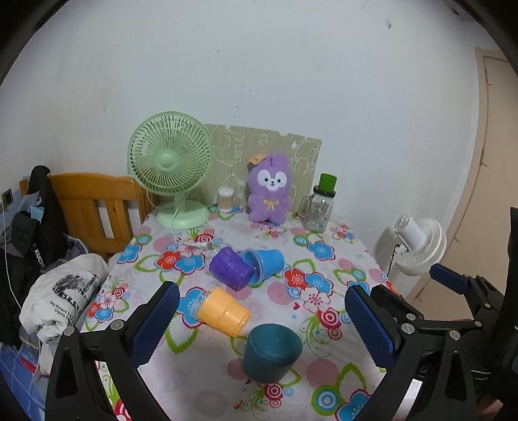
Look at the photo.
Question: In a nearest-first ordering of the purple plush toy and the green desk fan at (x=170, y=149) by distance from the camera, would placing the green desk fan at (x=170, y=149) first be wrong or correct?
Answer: correct

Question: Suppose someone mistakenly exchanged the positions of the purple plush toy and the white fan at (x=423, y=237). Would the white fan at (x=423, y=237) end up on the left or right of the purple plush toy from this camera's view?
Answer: left

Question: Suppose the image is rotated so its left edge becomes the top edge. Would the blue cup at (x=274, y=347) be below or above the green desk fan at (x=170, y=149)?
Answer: below

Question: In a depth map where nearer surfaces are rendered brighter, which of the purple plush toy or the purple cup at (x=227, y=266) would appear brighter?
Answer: the purple cup

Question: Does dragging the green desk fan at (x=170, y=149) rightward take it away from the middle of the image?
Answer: no

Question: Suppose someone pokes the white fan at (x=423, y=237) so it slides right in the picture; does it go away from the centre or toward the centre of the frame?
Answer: away from the centre

